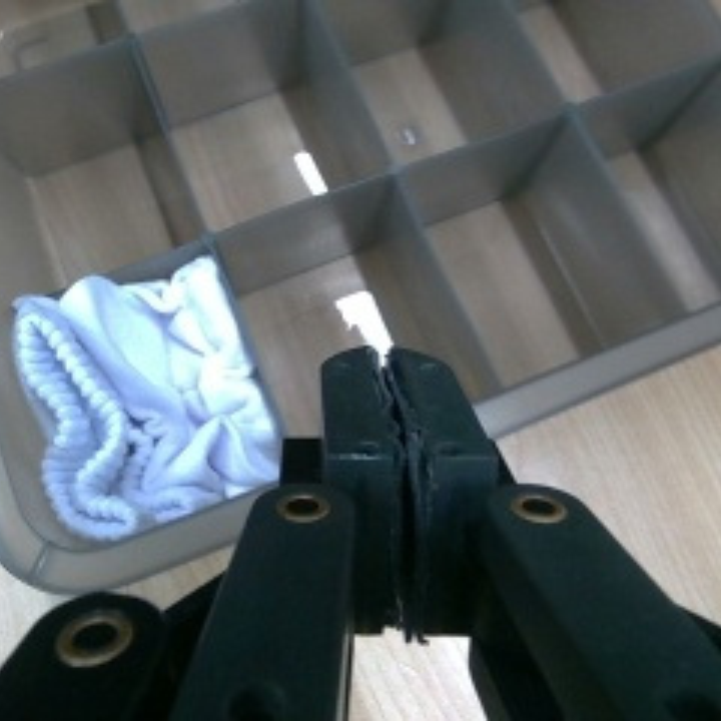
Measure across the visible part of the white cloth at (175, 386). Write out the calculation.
True span ~ 5.8 cm
Edge pixels: (44, 426), (254, 363)
Span in the image = sqrt((254 - 44)**2 + (426 - 363)**2) = 219 px
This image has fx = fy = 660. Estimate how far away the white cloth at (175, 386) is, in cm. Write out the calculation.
Depth = focal length * true span / span in the image = 660 * 5.8 / 219 = 17.5 cm
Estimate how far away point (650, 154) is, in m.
0.26
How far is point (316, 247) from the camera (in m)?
0.23
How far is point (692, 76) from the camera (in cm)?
21.4
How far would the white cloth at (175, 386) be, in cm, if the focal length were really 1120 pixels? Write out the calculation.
Depth = focal length * true span / span in the image = 1120 * 5.8 / 219 = 29.7 cm
